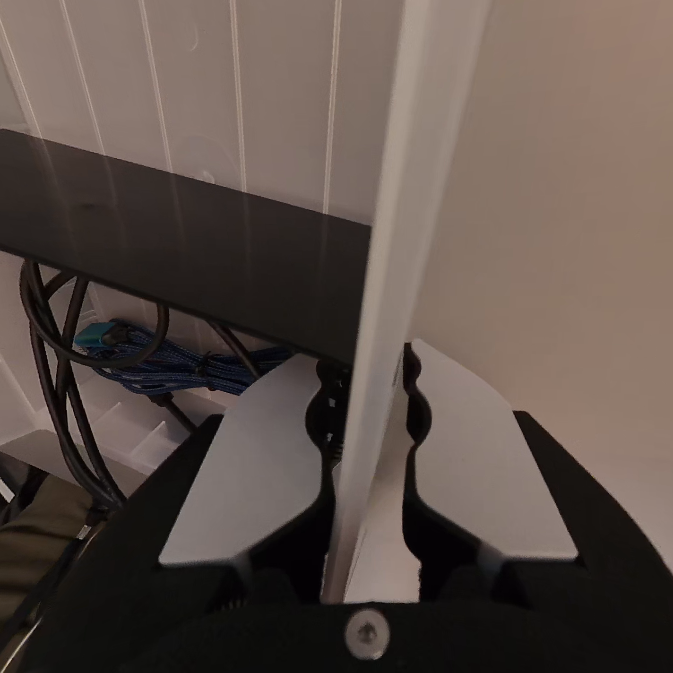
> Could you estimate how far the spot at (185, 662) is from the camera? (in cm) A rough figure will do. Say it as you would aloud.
Five centimetres
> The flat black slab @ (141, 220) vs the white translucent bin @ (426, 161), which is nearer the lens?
The white translucent bin
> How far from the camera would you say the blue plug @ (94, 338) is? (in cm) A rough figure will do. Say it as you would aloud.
Twenty-two centimetres
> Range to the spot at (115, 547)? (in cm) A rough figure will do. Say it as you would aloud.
Seven centimetres
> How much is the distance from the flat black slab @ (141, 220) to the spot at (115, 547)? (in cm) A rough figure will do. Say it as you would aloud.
Ten centimetres
